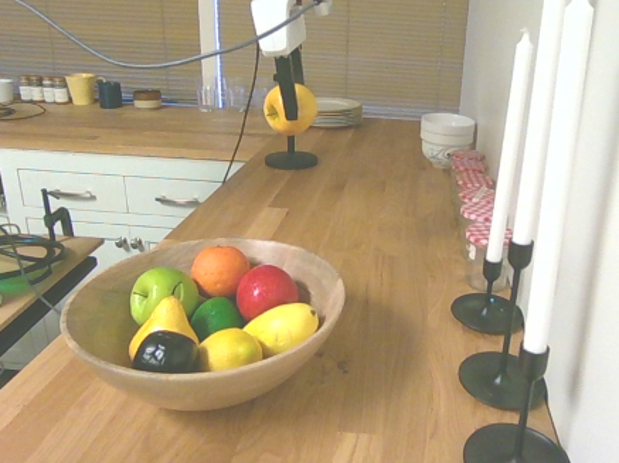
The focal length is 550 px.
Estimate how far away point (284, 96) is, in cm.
82.2
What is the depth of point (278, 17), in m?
0.731
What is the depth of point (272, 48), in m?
0.746
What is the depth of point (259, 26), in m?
0.735
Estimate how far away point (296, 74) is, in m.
0.887
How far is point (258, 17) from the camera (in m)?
0.732
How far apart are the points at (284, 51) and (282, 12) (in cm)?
6.8
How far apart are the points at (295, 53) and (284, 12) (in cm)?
14.6
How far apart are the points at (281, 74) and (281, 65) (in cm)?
1.3
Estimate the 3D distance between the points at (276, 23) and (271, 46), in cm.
3.1
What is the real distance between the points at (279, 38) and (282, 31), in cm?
1.0
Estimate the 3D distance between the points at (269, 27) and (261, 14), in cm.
1.9
